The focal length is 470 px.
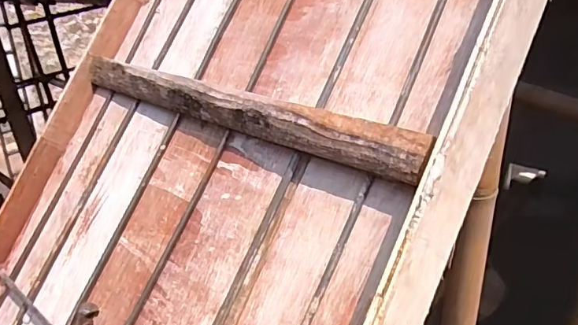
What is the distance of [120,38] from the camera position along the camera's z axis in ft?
3.58

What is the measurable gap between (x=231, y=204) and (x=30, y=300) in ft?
1.58

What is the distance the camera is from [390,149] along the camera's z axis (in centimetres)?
54.0

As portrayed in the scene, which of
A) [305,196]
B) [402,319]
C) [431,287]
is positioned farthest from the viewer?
[305,196]

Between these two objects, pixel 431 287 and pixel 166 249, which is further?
pixel 166 249

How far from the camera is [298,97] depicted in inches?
28.30

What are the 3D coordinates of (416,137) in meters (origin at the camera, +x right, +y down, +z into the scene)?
(0.143, -0.029, 0.528)

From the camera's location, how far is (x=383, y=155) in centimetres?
54.3

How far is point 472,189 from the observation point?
0.58 metres

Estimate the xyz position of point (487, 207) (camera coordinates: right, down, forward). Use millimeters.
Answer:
(391, 88, 935)

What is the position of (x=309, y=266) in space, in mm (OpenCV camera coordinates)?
(26, 130, 592)

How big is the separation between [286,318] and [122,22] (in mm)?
815

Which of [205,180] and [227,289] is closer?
[227,289]

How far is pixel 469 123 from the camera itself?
506 millimetres

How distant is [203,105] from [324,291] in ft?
1.19

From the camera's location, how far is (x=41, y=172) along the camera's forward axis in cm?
102.7

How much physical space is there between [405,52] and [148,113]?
526 millimetres

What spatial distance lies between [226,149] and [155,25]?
0.44m

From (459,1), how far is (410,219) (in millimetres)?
322

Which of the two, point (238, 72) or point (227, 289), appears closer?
point (227, 289)

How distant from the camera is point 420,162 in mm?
515

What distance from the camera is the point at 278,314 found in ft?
1.95

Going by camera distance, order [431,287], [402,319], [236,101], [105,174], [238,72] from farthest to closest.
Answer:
[105,174]
[238,72]
[236,101]
[431,287]
[402,319]
